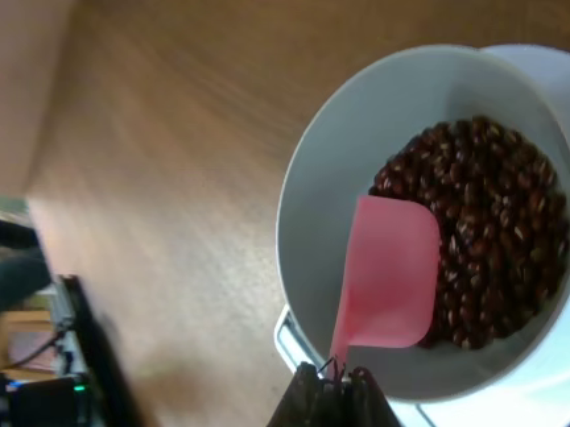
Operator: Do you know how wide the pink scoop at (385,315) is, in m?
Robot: My estimate is 0.026 meters.
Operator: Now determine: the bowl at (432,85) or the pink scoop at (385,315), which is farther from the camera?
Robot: The bowl is further.
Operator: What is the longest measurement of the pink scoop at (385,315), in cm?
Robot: around 4.2 centimeters
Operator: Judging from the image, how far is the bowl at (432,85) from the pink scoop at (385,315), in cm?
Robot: Just about 9.3 centimeters.
